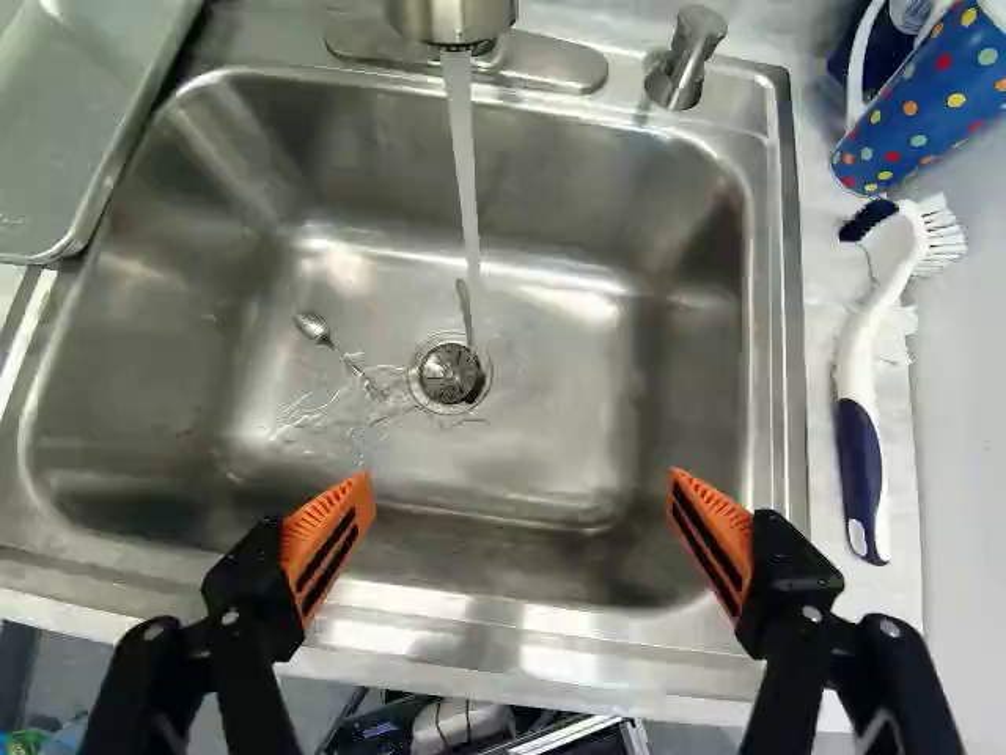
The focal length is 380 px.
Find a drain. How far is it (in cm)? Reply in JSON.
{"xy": [448, 376], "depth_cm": 51.1}
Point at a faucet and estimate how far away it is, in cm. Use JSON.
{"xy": [451, 24], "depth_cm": 13.6}
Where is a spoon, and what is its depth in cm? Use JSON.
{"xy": [308, 321], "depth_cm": 49.5}
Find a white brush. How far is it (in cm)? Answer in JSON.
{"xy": [909, 239], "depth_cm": 27.8}
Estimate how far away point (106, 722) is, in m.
0.077
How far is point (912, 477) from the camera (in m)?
0.277
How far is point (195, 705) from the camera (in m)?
0.104
